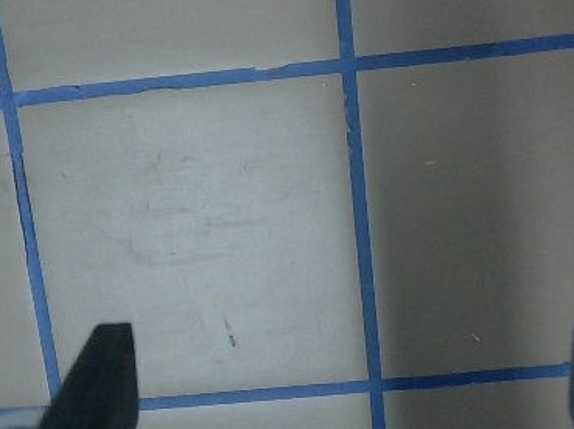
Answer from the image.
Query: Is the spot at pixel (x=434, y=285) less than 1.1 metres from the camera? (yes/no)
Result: Yes.
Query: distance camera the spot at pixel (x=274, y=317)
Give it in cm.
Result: About 54.0 centimetres from the camera.
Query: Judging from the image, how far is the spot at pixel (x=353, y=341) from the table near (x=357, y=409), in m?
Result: Around 0.055 metres.
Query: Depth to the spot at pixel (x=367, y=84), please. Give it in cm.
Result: Estimated at 49.4 centimetres.
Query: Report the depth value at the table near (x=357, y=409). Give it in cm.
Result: 55.5 centimetres or so.
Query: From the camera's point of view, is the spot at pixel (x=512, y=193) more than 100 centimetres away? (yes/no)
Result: No.
